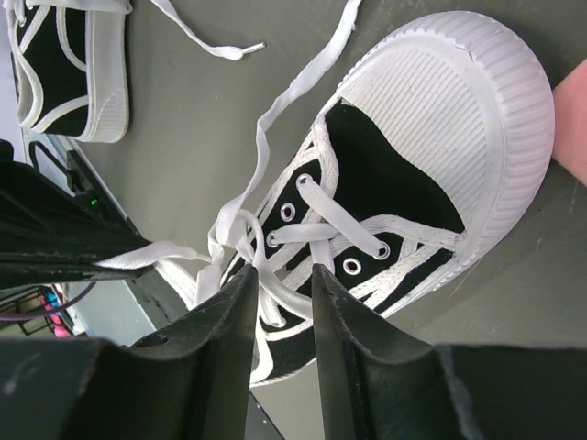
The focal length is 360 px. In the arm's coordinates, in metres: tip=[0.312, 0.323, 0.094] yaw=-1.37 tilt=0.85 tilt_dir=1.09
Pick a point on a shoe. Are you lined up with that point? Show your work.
Shoe: at (418, 165)
Going straight down, the gripper lands at: (314, 255)
Gap right in the picture: about 0.034 m
Gap up in the picture: about 0.044 m
Picture right, in the arm's axes = (cos(yaw), sin(yaw)) = (cos(-1.37), sin(-1.37)) = (0.199, -0.980)
Picture up, in the arm's axes = (-sin(yaw), cos(yaw)) = (0.980, 0.199)
Move = gap right * picture right + gap up * picture up = 0.034 * (0.199, -0.980) + 0.044 * (0.980, 0.199) = (0.050, -0.025) m
New position = tip + move = (0.312, 0.323) + (0.050, -0.025) = (0.362, 0.298) m
Length of the move = sqrt(0.050^2 + (-0.025)^2) = 0.056 m
Lined up (within 0.02 m)? 0.056 >= 0.02, so no
